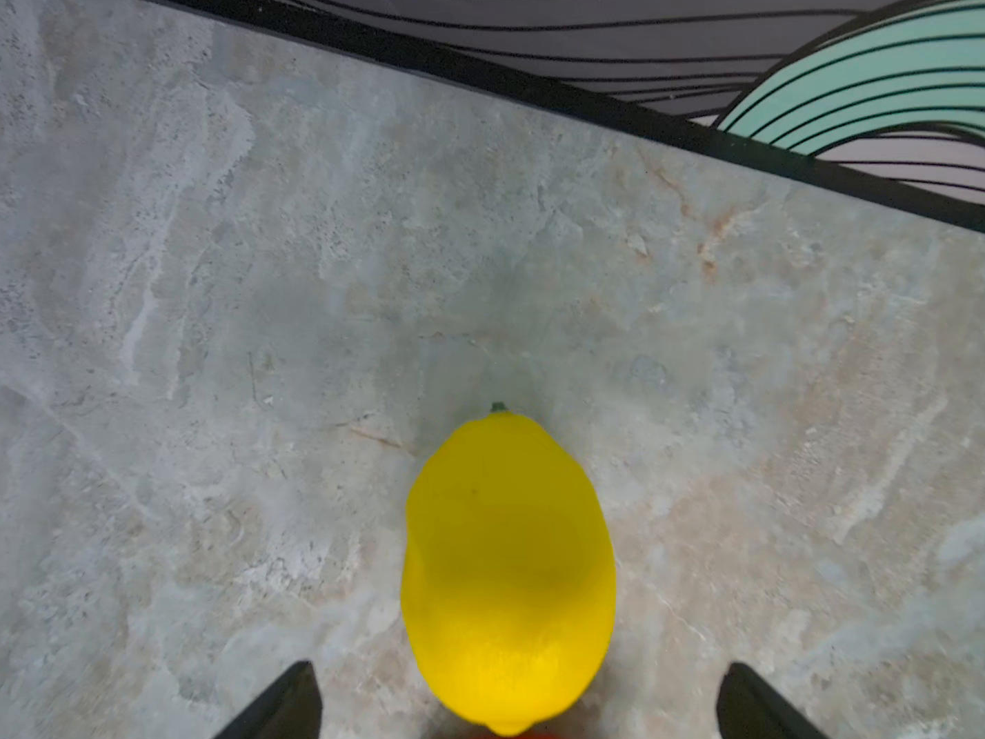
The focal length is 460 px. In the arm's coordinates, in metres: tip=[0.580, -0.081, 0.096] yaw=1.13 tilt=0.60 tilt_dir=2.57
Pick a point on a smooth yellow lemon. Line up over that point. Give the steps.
Smooth yellow lemon: pixel (507, 597)
Spot straight below the gripper: (511, 638)
Gap right in the picture ≈ -0.001 m
Gap up in the picture ≈ 0.009 m
Picture right, in the arm's axes = (cos(yaw), sin(yaw)) = (cos(1.13), sin(1.13)) = (0.427, 0.904)
Picture up, in the arm's axes = (-sin(yaw), cos(yaw)) = (-0.904, 0.427)
Move = gap right × picture right + gap up × picture up = -0.001 × (0.427, 0.904) + 0.009 × (-0.904, 0.427) = (-0.009, 0.003) m
Goal = tip + move = (0.580, -0.081) + (-0.009, 0.003) = (0.571, -0.078) m
Distance to move = √((-0.009)² + 0.003²) = 0.009 m
Lined up before moving (within 0.02 m)? 0.009 < 0.02, so yes
